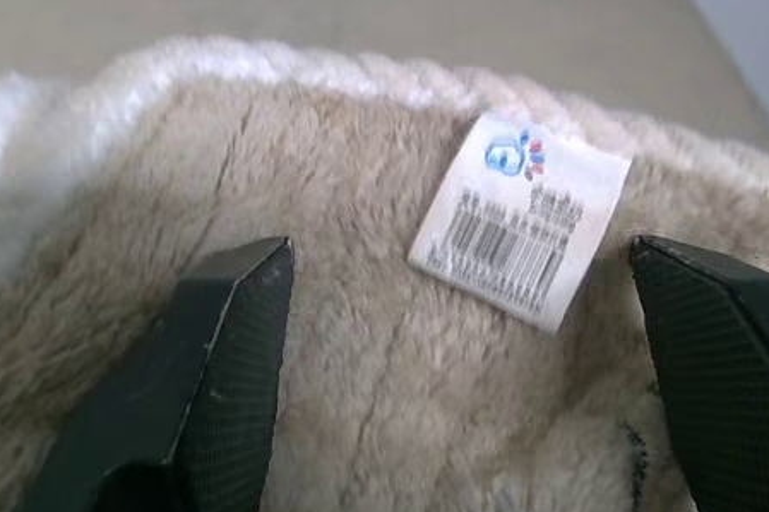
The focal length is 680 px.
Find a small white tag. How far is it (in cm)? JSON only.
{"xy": [514, 225], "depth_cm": 10.7}
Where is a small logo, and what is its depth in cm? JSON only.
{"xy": [511, 156], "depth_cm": 11.1}
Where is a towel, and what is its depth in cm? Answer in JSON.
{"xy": [473, 461], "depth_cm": 9.2}
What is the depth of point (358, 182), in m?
0.112
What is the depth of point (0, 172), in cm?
10.4
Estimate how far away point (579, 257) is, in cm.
10.3
